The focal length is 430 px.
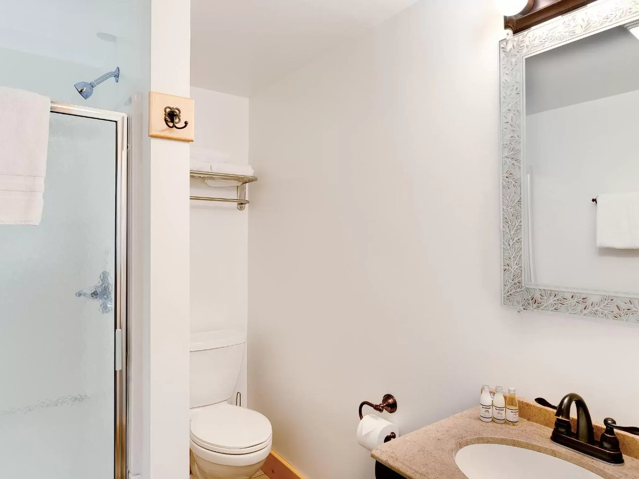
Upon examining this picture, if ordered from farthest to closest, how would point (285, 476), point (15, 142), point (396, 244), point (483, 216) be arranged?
point (285, 476), point (396, 244), point (483, 216), point (15, 142)

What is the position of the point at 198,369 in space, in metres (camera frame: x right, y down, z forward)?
(-0.68, 0.73, 2.44)

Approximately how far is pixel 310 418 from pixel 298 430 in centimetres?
16

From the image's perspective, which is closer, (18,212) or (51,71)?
(18,212)

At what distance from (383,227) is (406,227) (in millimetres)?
135

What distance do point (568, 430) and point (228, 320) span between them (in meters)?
2.08

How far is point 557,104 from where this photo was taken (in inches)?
51.7

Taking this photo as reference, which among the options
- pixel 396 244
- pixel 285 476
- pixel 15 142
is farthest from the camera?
pixel 285 476

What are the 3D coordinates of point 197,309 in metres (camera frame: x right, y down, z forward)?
(-0.76, 0.44, 2.70)

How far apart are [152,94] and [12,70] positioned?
1.07 meters

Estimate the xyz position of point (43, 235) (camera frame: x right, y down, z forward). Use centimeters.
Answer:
(-95, -1, 149)

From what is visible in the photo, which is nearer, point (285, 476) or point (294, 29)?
point (294, 29)

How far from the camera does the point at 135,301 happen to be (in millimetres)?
1453

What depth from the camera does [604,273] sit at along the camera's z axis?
3.97 feet

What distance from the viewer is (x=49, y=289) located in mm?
1523

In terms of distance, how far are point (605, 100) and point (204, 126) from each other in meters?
2.21

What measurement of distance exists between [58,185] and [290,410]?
5.62 feet

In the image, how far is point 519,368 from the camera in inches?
55.1

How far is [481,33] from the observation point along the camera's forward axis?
60.0 inches

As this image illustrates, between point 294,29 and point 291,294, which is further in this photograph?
point 291,294

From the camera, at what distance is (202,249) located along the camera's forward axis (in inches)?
108

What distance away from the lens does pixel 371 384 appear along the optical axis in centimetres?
195

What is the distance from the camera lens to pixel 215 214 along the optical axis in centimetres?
279
